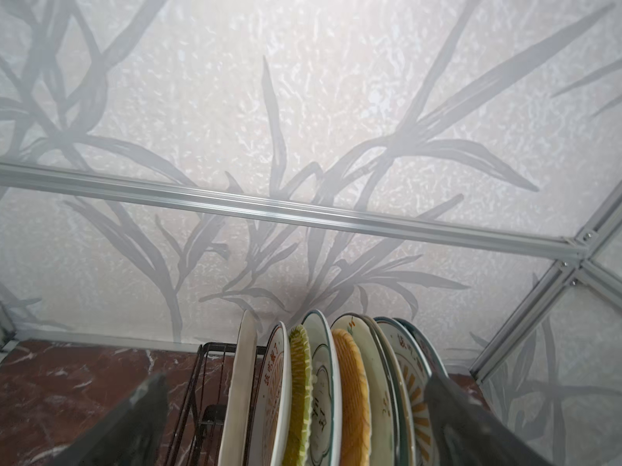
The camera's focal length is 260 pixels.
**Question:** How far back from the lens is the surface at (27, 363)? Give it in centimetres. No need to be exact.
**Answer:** 52 cm, roughly.

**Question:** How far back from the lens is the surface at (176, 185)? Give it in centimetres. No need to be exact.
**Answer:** 43 cm, roughly.

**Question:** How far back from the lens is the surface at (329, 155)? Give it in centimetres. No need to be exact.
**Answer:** 45 cm, roughly.

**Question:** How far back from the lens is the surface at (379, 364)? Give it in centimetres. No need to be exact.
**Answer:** 26 cm, roughly.

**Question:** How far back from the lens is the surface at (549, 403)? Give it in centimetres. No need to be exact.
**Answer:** 60 cm, roughly.

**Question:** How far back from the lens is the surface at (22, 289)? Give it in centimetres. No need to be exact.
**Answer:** 53 cm, roughly.

